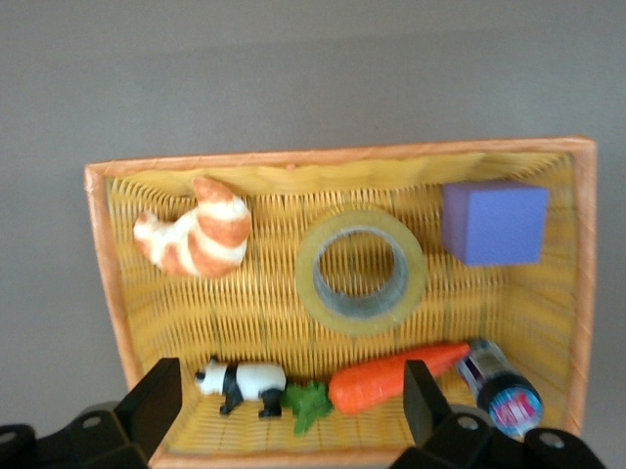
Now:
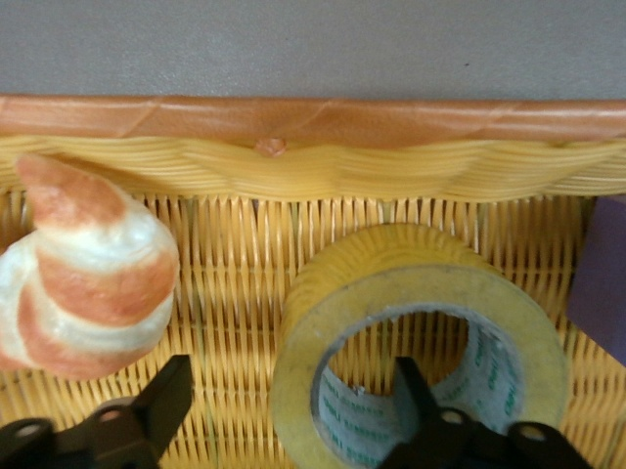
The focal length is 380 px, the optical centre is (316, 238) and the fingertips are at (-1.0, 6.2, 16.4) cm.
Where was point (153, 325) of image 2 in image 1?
[240, 252]
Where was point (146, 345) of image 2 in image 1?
[237, 261]
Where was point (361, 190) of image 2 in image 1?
[332, 186]
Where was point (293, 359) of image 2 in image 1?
[304, 256]
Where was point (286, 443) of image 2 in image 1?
[302, 299]
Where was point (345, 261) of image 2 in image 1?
[325, 217]
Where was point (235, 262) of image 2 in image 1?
[274, 227]
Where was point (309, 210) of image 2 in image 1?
[309, 199]
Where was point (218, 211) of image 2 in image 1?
[266, 202]
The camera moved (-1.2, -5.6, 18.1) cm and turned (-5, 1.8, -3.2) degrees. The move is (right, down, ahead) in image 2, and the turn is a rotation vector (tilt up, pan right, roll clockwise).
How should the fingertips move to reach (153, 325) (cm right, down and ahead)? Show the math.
In image 1: (240, 252)
Lens distortion: small
Corrected for the turn = (240, 252) rotated by (5, -1.8, 3.2) degrees = (228, 214)
Shift in y = 214 - 325 = -111 px
Pixels from centre = 214 - 238 = -24 px
Depth = (focal length · move down - pixels from centre · move ahead) / shift = (380 · (-5.6) - (-24) · 18.1) / (-111) = (-2128 - (-434.4)) / (-111) = -1693.6 / (-111) = 15.3 cm
Right of the camera = (x - centre x) · depth / focal length = (153 - 316) · 15.3 / 380 = -6.6 cm
Down from the camera = (y - centre y) · depth / focal length = (325 - 238) · 15.3 / 380 = 3.5 cm
From the fingertips = (right, down, depth) - fingertips = (-6.6, 3.5, 15.3) - (-1.0, 6.2, 16.4) = (-5.6, -2.7, -1.1) cm
Is that point where the fingertips would close? no
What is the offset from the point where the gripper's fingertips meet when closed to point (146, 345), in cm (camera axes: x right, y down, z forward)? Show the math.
In image 1: (237, 261)
Lens distortion: small
Corrected for the turn = (237, 261) rotated by (5, -1.8, 3.2) degrees = (224, 223)
Shift in y = 223 - 345 = -122 px
Pixels from centre = 223 - 238 = -15 px
Depth = (focal length · move down - pixels from centre · move ahead) / shift = (380 · (-5.6) - (-15) · 18.1) / (-122) = (-2128 - (-271.5)) / (-122) = -1856.5 / (-122) = 15.2 cm
Right of the camera = (x - centre x) · depth / focal length = (146 - 316) · 15.2 / 380 = -6.8 cm
Down from the camera = (y - centre y) · depth / focal length = (345 - 238) · 15.2 / 380 = 4.3 cm
From the fingertips = (right, down, depth) - fingertips = (-6.8, 4.3, 15.2) - (-1.0, 6.2, 16.4) = (-5.8, -1.9, -1.2) cm
Is that point where the fingertips would close? no
